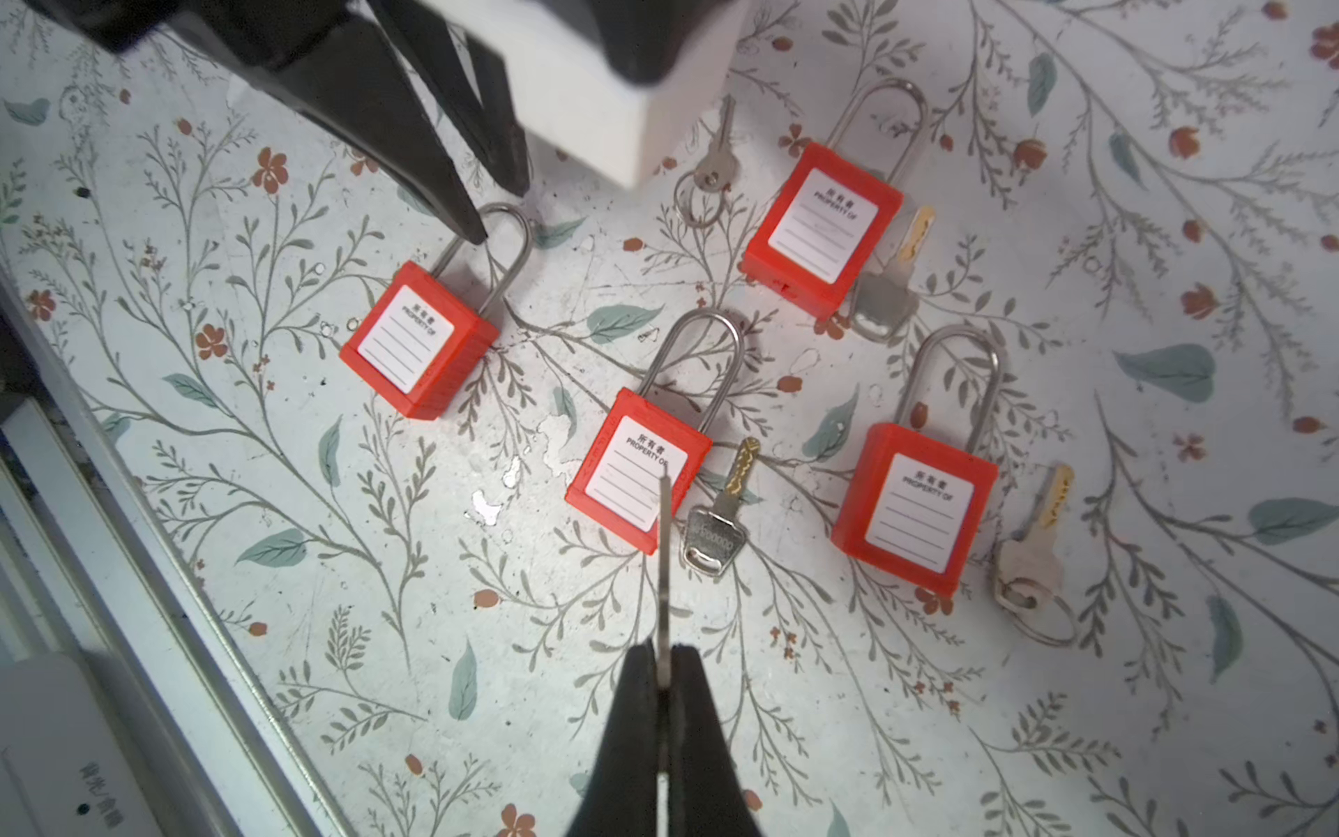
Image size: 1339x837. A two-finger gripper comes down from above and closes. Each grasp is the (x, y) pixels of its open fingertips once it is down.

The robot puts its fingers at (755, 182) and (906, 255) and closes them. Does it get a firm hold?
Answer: Yes

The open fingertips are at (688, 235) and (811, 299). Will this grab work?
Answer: No

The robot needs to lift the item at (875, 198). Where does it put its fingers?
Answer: [[746, 201], [885, 284]]

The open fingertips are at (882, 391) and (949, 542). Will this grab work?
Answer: No

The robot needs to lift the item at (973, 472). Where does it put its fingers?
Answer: [[822, 469], [985, 537]]

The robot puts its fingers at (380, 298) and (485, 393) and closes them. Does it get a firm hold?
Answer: Yes

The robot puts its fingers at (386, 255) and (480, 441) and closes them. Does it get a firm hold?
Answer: Yes

